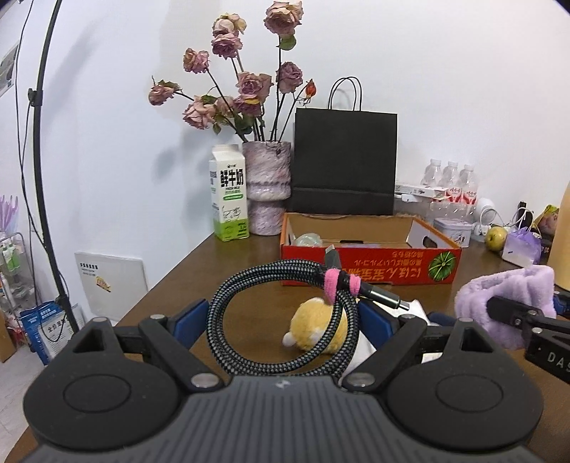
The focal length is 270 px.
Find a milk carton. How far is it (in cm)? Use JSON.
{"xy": [228, 163], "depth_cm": 60.0}
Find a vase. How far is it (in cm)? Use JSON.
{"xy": [268, 172], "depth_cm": 63.0}
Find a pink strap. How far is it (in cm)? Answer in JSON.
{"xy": [331, 277], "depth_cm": 15.4}
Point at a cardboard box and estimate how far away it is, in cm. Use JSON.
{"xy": [392, 249], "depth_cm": 40.5}
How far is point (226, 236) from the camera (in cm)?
64.8
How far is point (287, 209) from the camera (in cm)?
69.4
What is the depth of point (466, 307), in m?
0.181
